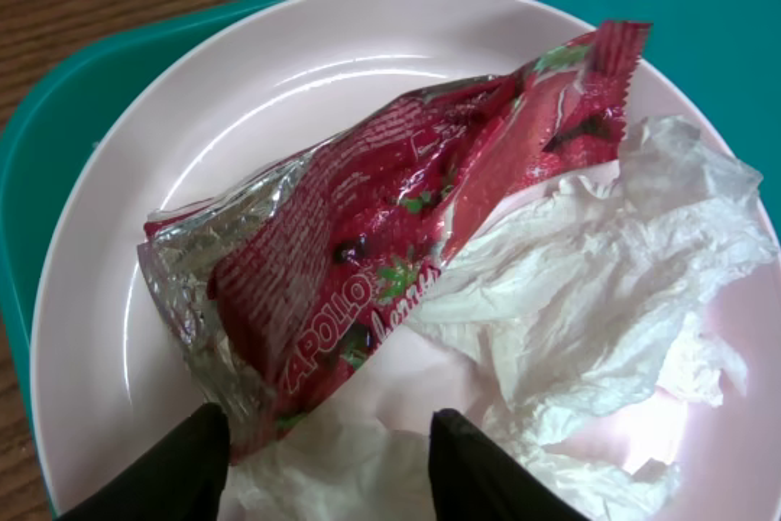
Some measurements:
Tell me whether the teal tray at (x=716, y=45) is left or right of the end effector.
The answer is right.
Camera frame question: should the TCP go up or down to point at the teal tray at (x=716, y=45)?
Shift up.
How far is the teal tray at (x=716, y=45) beyond where the jaws currently end, along the gripper axis? I need it in inches.
It's 3.6 inches.
